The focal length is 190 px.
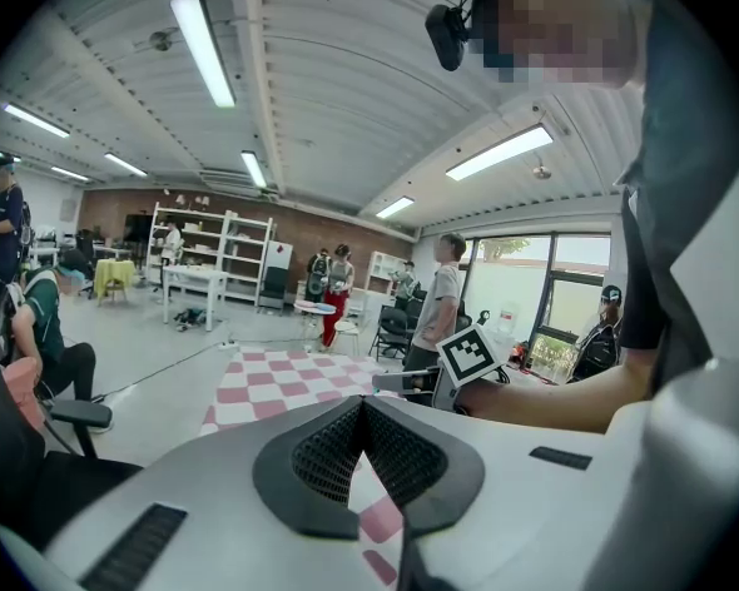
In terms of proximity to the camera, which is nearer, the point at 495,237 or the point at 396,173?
the point at 396,173

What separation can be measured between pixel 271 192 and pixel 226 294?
8.469 feet

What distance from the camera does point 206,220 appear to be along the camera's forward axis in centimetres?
344.4

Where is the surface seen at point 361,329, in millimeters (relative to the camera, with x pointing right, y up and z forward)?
(-173, -741, 4006)

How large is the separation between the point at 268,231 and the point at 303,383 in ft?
13.394

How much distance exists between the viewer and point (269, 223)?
3.670 meters

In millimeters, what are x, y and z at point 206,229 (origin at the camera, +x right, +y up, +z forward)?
(-3831, 1592, 3473)

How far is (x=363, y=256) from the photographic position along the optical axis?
197.29 inches

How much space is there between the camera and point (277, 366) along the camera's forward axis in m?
0.608

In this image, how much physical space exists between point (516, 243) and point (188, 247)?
680.3 cm

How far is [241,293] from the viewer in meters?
4.008

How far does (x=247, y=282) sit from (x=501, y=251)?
5.537 m

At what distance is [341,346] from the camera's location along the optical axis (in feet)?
9.544

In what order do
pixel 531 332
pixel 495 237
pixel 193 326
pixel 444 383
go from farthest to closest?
pixel 495 237 → pixel 531 332 → pixel 193 326 → pixel 444 383

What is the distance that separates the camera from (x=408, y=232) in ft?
16.893

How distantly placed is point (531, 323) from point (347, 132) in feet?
12.230

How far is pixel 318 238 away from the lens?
4606 millimetres

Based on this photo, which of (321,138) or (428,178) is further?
(428,178)

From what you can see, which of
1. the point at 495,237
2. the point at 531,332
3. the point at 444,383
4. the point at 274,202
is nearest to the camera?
the point at 444,383

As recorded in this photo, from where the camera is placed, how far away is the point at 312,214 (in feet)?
14.661

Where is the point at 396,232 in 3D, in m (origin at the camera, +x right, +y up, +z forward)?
(0.726, 1.698, 4.927)

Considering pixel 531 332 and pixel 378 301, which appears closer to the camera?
pixel 531 332

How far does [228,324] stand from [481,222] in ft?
15.535
